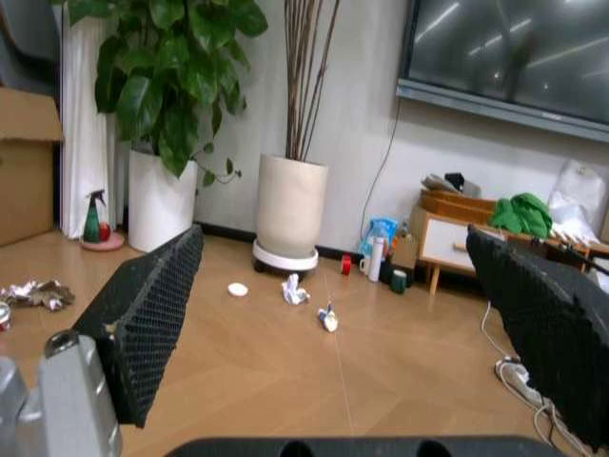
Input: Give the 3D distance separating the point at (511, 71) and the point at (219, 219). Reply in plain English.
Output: Close to 2.04 m.
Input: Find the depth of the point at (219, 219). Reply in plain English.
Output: Estimated at 2.19 m.
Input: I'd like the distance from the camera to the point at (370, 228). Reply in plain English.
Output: Close to 2.10 m.
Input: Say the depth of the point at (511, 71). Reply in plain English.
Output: Approximately 1.91 m.
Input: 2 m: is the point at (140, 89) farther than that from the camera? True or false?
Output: False
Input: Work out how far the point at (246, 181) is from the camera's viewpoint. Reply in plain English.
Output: Its depth is about 2.15 m.
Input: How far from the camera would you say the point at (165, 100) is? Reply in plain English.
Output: Depth: 1.55 m.
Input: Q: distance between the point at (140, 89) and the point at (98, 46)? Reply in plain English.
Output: 0.36 m
